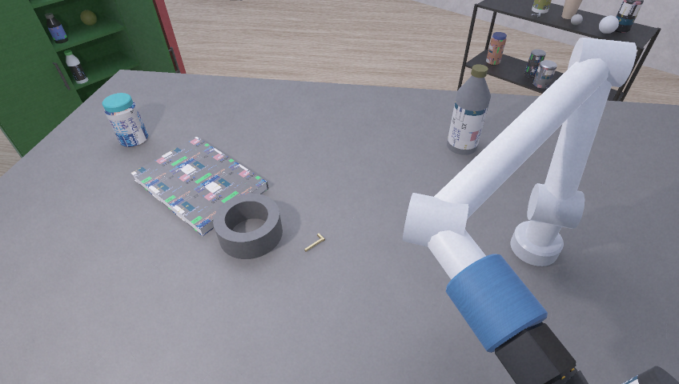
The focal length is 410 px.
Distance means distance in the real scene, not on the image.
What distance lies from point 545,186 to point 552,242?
0.363 ft

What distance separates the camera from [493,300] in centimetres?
39.7

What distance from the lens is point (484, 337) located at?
1.315 ft

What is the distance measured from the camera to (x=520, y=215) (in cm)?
77.9

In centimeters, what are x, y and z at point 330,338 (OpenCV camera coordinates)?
(-1.4, 21.8, 61.1)

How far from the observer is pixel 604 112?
1.018 metres

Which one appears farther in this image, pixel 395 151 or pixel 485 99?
pixel 395 151

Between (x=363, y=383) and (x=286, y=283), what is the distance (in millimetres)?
201

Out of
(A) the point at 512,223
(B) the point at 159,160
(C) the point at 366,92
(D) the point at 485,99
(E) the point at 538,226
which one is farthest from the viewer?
(C) the point at 366,92

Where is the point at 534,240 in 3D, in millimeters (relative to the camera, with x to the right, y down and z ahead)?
(322, 80, 680)

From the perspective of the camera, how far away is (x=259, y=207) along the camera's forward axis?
76.1 centimetres

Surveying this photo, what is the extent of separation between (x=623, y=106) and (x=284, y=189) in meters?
0.875

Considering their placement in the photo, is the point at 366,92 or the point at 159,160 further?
the point at 366,92

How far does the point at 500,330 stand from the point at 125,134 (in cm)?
86.7

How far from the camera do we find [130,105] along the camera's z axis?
0.899 m

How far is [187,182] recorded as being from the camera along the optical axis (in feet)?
2.736

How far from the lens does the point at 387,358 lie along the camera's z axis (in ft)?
1.931

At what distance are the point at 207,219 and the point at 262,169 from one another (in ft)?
0.596

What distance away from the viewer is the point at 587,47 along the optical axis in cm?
55.2

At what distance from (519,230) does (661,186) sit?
0.366 meters

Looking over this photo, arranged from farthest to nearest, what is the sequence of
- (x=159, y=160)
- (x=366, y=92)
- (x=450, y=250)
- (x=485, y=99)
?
1. (x=366, y=92)
2. (x=159, y=160)
3. (x=485, y=99)
4. (x=450, y=250)

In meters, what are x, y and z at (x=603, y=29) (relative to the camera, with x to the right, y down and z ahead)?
(1.044, -0.645, 1.631)
